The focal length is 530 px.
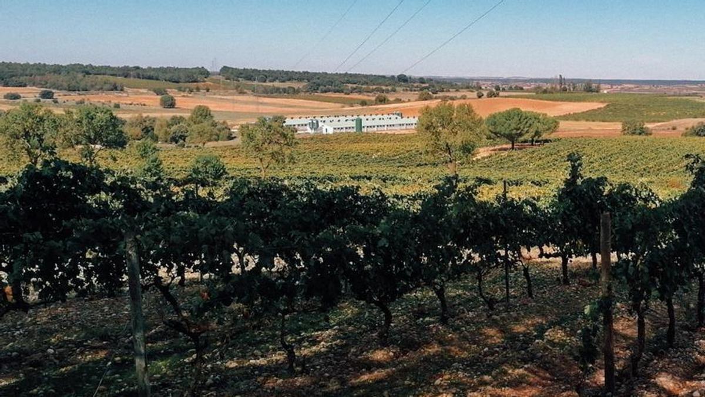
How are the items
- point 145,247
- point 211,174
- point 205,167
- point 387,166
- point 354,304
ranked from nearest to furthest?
point 145,247, point 354,304, point 211,174, point 205,167, point 387,166

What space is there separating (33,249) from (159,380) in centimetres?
313

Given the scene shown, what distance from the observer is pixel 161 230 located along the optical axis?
7.86m

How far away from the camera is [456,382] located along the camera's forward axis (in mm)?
8562

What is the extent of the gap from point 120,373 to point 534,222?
1035cm

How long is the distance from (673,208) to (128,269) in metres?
9.92

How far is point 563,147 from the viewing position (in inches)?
3120

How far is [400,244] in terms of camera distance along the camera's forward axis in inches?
388

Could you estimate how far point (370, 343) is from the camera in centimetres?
1073

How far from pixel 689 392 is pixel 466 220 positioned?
5600 mm

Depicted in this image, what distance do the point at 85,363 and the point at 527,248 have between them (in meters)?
10.8

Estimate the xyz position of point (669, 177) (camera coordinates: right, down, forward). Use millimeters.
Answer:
(31093, -2075, 52406)

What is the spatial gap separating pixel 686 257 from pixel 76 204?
1079cm

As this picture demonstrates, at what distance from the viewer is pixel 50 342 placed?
1162 cm

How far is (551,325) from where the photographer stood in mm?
11398

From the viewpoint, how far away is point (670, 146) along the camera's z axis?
7356 centimetres

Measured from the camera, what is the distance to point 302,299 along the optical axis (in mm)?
9305

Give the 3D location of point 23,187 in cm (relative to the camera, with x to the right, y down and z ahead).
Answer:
(-554, -19, 898)

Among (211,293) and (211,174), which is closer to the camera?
(211,293)

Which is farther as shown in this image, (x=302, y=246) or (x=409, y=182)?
(x=409, y=182)

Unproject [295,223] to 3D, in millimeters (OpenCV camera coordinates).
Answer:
(-1161, 500, 10828)

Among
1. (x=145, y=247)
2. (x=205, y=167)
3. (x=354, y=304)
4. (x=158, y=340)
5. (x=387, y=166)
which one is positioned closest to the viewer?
(x=145, y=247)

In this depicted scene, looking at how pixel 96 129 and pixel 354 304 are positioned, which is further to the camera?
pixel 96 129
